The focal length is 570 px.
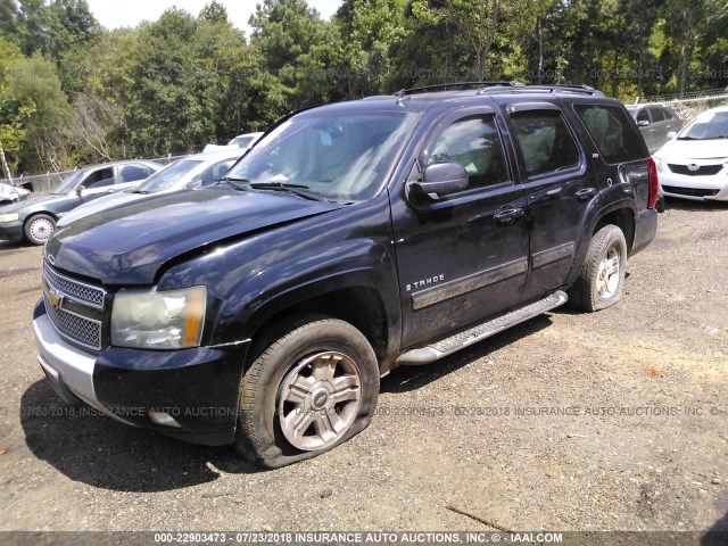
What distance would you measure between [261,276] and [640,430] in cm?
243

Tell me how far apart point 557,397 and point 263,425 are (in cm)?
202

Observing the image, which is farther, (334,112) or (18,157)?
(18,157)

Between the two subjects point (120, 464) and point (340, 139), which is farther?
point (340, 139)

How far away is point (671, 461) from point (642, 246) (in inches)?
126

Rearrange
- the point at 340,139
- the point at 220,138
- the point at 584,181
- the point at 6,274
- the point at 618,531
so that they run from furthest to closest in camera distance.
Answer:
1. the point at 220,138
2. the point at 6,274
3. the point at 584,181
4. the point at 340,139
5. the point at 618,531

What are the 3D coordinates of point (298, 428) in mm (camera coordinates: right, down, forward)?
(-357, 848, 3107)

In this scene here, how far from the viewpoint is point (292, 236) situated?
299 centimetres

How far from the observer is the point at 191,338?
8.84 ft

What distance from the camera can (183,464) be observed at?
3.21 m

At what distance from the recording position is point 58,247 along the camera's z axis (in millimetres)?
3225

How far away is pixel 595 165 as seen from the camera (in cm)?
484

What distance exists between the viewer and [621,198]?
5.14 meters

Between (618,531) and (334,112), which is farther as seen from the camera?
(334,112)

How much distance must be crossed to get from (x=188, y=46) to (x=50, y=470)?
153ft

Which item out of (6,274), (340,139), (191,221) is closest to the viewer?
(191,221)

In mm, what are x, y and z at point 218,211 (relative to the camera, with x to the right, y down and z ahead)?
(-835, -357, 3275)

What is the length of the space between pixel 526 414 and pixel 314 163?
214 cm

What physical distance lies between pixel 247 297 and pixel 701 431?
277 cm

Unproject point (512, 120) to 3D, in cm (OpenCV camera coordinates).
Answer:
(110, -113, 420)

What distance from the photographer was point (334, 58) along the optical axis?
41469 millimetres

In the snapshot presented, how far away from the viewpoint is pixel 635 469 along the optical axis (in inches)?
120

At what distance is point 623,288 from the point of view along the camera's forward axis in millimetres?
6039
